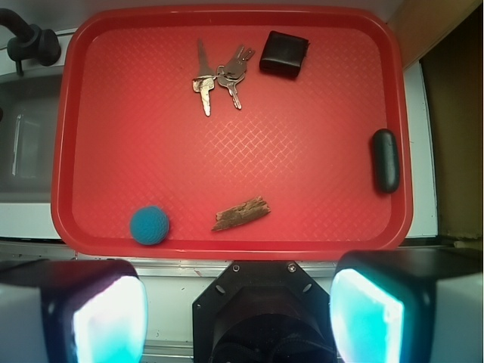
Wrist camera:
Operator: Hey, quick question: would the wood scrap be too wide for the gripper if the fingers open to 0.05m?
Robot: no
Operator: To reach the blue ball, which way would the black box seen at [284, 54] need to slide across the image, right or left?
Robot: left
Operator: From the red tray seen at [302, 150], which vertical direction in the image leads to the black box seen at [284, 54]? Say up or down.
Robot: up
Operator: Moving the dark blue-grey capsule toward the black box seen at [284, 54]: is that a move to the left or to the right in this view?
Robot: left
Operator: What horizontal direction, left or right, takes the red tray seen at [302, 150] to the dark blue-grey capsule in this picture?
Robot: right
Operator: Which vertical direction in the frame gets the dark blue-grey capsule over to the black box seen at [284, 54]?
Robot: up
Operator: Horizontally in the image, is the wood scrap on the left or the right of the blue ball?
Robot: right
